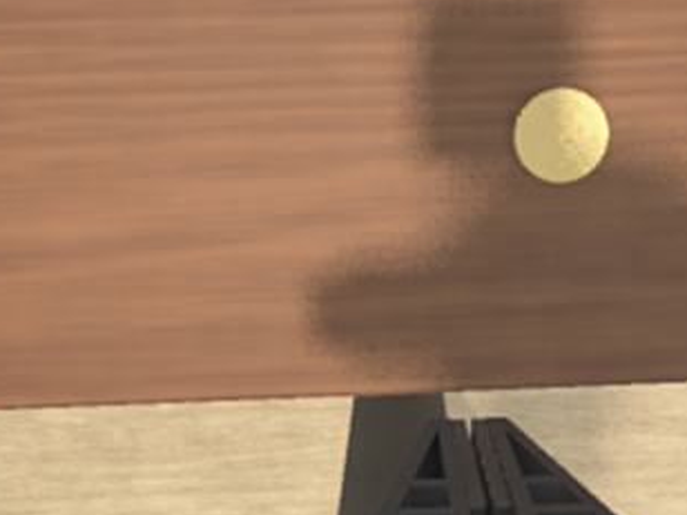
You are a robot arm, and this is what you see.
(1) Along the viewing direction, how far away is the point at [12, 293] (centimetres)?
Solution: 25.1 centimeters
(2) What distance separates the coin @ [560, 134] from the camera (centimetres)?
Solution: 23.0 centimeters
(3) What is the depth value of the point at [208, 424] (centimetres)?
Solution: 100.6 centimeters
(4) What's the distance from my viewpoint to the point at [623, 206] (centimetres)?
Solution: 23.4 centimeters
